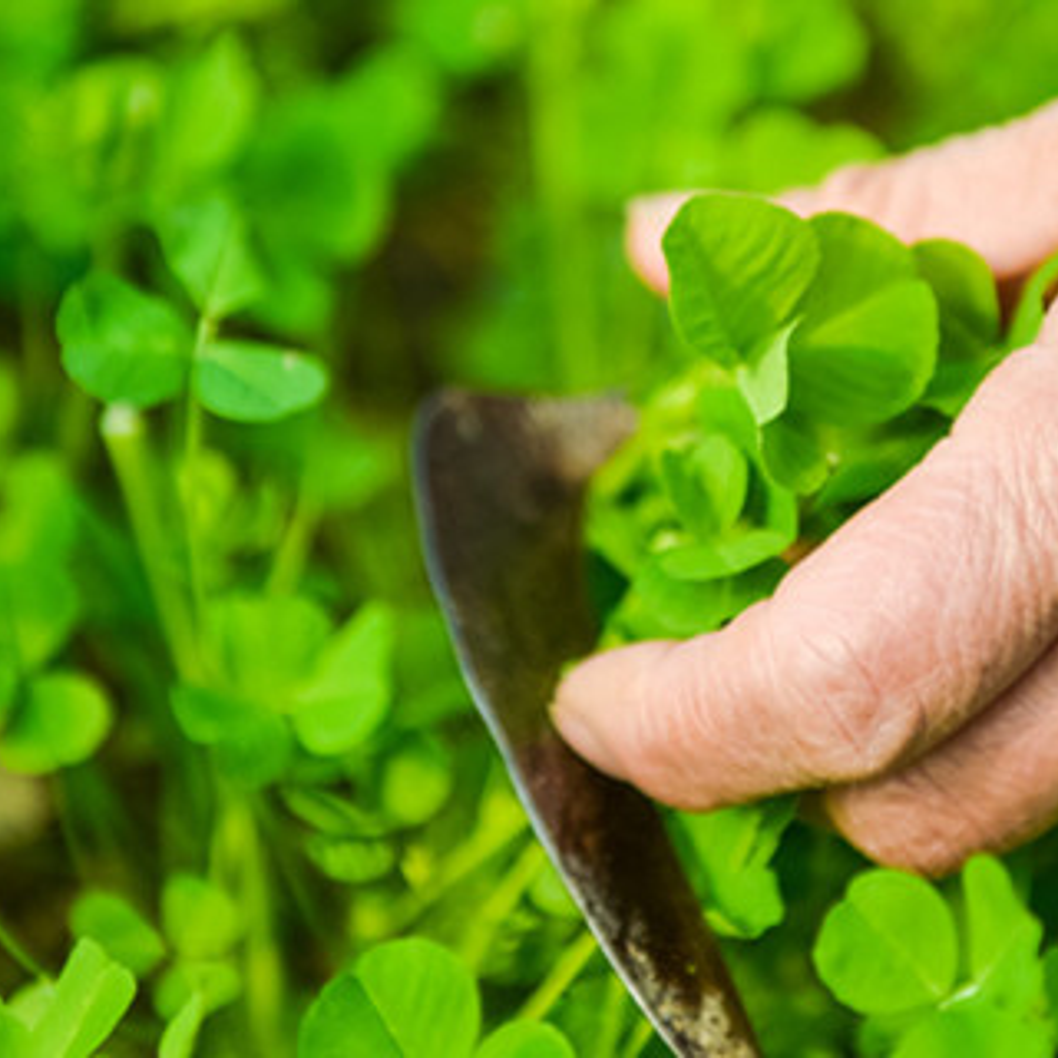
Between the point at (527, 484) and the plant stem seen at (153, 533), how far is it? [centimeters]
5.2 cm
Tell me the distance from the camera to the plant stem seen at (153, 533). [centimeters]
36.2 cm
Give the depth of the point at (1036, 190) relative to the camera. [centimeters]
33.9 cm
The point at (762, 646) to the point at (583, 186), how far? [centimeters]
17.8 cm
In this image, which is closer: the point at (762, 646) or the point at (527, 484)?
the point at (762, 646)
